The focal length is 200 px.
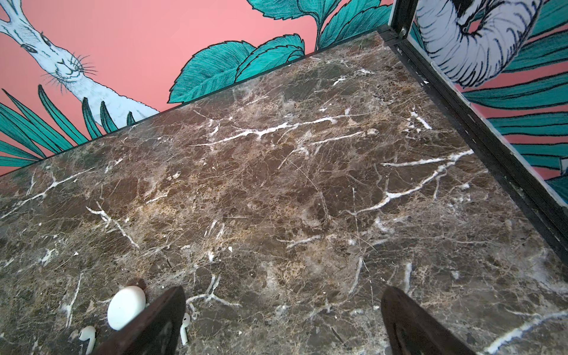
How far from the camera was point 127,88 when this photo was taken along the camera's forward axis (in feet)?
1.417

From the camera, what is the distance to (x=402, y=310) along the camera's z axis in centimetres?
7.6

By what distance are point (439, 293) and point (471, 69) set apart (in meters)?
0.346

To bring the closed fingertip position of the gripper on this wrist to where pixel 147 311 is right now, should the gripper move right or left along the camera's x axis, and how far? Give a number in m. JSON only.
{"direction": "left", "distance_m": 0.050}

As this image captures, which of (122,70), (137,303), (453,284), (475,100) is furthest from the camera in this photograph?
(122,70)

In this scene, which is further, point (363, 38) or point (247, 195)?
point (363, 38)

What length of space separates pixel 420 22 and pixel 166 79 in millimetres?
547

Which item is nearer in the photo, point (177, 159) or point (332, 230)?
point (332, 230)

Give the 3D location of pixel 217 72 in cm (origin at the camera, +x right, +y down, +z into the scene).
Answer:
(-14.5, -23.7, 45.0)

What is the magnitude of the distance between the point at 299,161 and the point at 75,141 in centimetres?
58.3

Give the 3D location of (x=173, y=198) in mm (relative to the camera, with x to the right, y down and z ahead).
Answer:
(-190, 23, 350)

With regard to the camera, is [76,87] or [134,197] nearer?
[134,197]

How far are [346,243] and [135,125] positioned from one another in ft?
1.653

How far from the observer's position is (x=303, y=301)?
24.3 centimetres

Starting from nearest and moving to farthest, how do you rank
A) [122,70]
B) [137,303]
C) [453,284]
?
1. [453,284]
2. [137,303]
3. [122,70]

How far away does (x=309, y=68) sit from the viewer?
40.7 centimetres

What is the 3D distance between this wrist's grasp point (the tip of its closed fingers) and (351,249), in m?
0.186

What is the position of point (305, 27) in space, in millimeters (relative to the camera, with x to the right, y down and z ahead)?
(49, -307, 417)

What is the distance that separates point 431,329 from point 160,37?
516 millimetres

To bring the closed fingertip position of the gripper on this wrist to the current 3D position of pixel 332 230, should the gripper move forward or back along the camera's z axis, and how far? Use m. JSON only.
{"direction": "forward", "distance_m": 0.175}

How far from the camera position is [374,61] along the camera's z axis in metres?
0.376

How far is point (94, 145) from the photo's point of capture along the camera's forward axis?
1.518ft

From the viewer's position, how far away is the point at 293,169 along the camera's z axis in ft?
1.051

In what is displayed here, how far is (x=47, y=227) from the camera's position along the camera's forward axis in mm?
389

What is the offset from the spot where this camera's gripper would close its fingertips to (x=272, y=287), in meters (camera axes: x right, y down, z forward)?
(-0.011, 0.075, 0.163)

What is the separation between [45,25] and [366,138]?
0.551 meters

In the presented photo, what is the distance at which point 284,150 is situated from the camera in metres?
0.340
